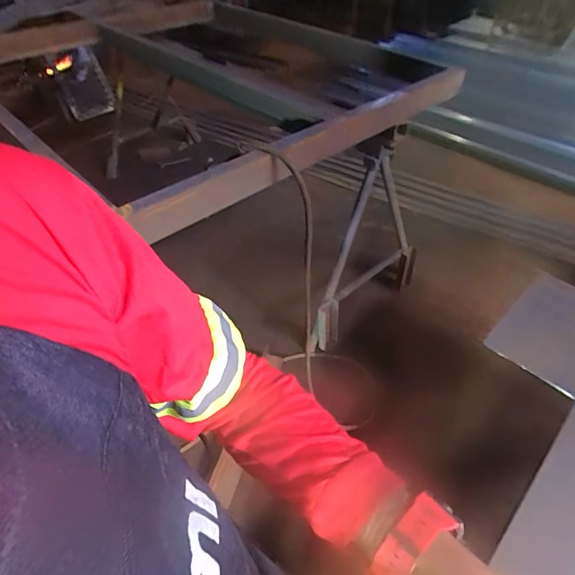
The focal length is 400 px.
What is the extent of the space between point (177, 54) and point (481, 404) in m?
1.814

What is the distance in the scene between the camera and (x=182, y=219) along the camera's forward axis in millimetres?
925

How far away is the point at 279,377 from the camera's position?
0.372 meters

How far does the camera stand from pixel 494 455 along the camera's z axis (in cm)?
167.5

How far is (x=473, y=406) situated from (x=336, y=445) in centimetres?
171.1

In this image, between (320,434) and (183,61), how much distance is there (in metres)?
1.369

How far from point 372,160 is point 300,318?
3.497 ft

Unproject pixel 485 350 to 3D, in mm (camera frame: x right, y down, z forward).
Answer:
(861, 274, 1746)

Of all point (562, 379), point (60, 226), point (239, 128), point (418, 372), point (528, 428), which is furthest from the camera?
point (239, 128)

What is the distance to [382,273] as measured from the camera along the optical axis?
201.2cm

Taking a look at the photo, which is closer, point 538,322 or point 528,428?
point 538,322

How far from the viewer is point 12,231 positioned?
0.623ft

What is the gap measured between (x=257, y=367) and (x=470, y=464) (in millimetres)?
1713

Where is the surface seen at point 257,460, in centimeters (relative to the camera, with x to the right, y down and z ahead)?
(-2.5, 14.8, 34.2)

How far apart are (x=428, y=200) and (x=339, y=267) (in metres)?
1.486

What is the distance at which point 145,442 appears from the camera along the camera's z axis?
8.88 inches

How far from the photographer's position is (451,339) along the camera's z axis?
74.21 inches

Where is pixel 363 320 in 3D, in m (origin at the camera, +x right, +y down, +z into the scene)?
(0.434, 0.188, 2.286)

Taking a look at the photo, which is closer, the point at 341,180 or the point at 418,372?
the point at 418,372

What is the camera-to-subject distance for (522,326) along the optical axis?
138.3cm

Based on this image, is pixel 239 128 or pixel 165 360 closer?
pixel 165 360

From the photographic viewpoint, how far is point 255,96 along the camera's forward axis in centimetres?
112.3

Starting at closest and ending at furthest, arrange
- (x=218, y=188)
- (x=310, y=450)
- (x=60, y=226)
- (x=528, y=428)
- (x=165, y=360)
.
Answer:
(x=60, y=226) → (x=165, y=360) → (x=310, y=450) → (x=218, y=188) → (x=528, y=428)
